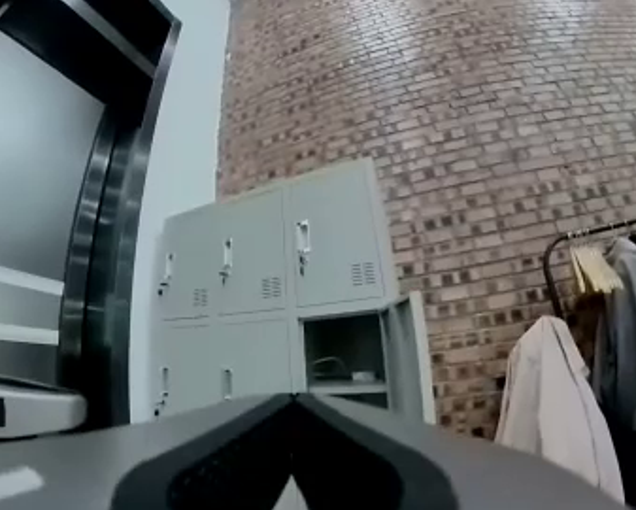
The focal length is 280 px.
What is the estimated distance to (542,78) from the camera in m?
0.93

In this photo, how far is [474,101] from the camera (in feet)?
3.45

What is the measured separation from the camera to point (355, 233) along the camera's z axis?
2.503ft

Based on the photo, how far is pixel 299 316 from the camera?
771 millimetres

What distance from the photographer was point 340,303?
2.405 feet

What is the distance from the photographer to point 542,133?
35.98 inches

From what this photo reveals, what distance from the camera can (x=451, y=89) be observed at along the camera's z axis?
1104 millimetres

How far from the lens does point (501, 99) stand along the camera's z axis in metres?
1.00
